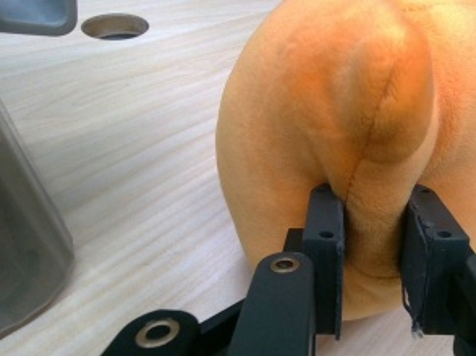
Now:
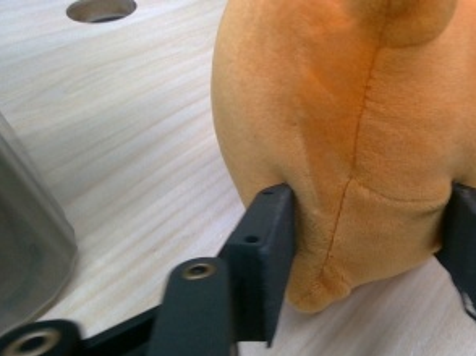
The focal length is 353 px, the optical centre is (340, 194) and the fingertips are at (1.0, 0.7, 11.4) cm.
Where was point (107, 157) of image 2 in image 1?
[109, 171]
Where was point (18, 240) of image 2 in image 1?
[18, 244]
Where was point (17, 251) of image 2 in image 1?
[16, 255]
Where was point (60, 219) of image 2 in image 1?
[61, 226]
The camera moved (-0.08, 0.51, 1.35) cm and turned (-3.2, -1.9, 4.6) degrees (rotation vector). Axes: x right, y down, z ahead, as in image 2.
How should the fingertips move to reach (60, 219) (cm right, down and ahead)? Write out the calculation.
Same point in image 1: (61, 226)
Lens distortion: small
Corrected for the turn = (61, 226) rotated by (3.2, 1.9, -4.6) degrees = (83, 227)
Parallax in x = 83 − 60 = 23 px
Pixels from centre = 83 − 340 = -257 px
Depth = (focal length × move right − pixels from centre × move ahead) ÷ parallax = (353 × (-0.08) − (-257) × 1.35) ÷ 23 = (-28.24 − (-346.95)) ÷ 23 = 318.71 ÷ 23 = 13.9 cm
Right of the camera = (x − centre x) × depth ÷ focal length = (60 − 340) × 13.9 ÷ 353 = -11.0 cm
Down from the camera = (y − centre y) × depth ÷ focal length = (219 − 194) × 13.9 ÷ 353 = 1.0 cm
Offset = (right, down, depth) − fingertips = (-11.0, 1.0, 13.9) − (1.0, 0.7, 11.4) = (-12.0, 0.3, 2.5) cm
Is that point where the fingertips would close? no
